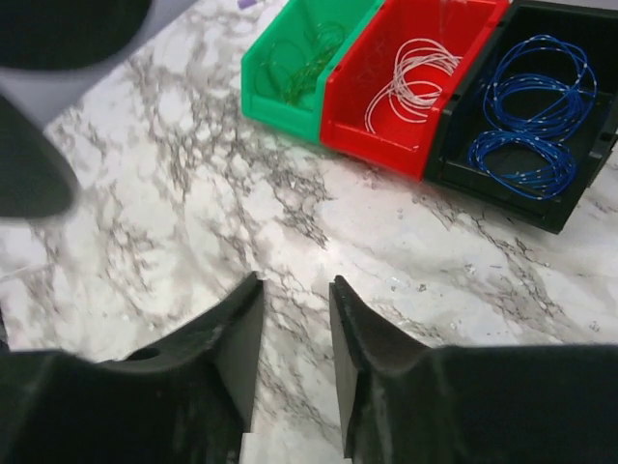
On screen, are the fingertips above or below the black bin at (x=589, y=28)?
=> Below.
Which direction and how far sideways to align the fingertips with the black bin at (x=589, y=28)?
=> 244 mm right.
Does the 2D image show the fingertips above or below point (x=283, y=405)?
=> Above.
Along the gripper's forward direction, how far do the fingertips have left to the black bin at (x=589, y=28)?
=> 258 mm.
